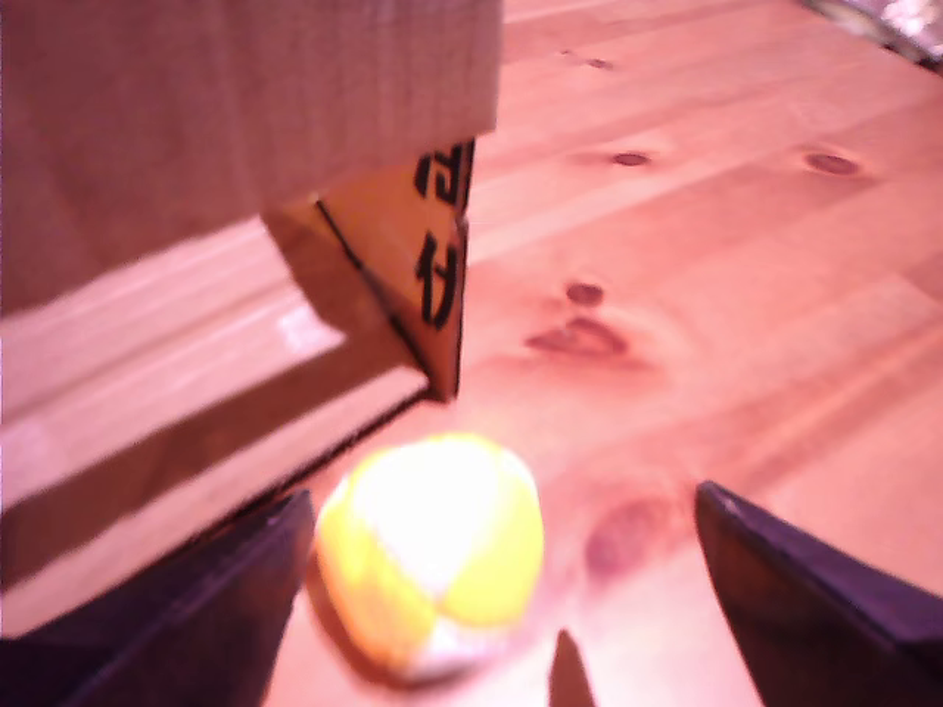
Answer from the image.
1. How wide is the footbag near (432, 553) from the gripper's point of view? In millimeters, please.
54mm
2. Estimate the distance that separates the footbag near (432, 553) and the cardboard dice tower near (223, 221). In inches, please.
3.2in
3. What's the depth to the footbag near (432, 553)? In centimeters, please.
14.5cm
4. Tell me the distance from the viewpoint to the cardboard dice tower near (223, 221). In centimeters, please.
12.6cm
